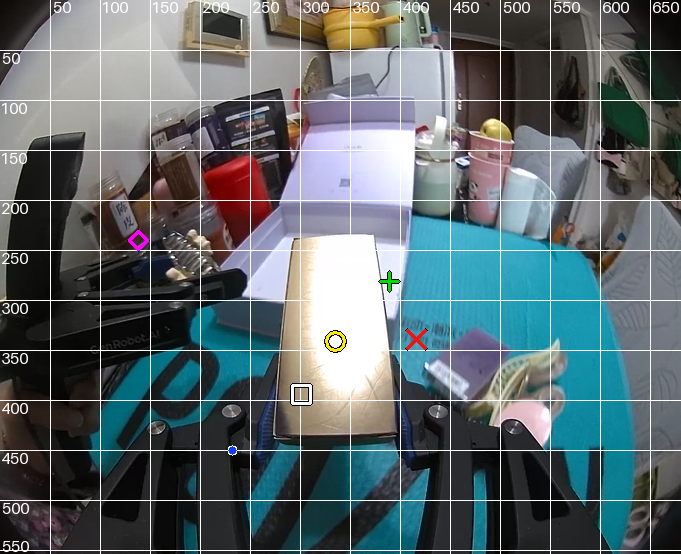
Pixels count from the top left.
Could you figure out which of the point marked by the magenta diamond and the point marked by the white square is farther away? the point marked by the magenta diamond
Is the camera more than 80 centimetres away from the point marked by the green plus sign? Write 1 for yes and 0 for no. 0
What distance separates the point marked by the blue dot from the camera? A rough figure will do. about 6 centimetres
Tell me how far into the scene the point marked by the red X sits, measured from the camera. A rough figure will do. about 27 centimetres
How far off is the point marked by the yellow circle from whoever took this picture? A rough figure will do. about 10 centimetres
